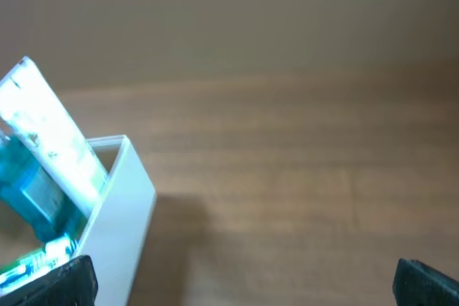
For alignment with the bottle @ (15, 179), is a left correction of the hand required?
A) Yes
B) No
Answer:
A
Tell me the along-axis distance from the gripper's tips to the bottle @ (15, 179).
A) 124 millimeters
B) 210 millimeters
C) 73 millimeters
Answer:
B
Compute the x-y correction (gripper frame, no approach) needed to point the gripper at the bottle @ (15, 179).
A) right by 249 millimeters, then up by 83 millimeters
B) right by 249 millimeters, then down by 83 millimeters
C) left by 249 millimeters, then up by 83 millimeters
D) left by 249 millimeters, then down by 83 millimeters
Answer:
D
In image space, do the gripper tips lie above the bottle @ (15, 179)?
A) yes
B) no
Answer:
B
